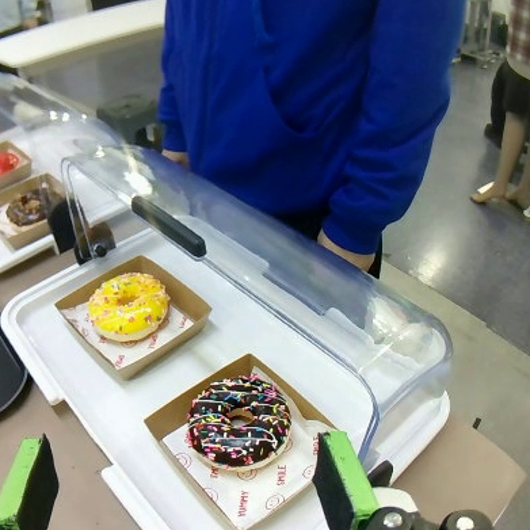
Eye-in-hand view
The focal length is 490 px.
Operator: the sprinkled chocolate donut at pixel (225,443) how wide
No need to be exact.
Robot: Approximately 9cm
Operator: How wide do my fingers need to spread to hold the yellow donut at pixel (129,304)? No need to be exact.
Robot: Approximately 9cm
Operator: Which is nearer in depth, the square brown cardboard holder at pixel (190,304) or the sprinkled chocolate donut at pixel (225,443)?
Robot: The sprinkled chocolate donut
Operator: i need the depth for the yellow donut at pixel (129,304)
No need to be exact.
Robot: Approximately 55cm
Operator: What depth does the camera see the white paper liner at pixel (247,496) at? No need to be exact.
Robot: Approximately 40cm
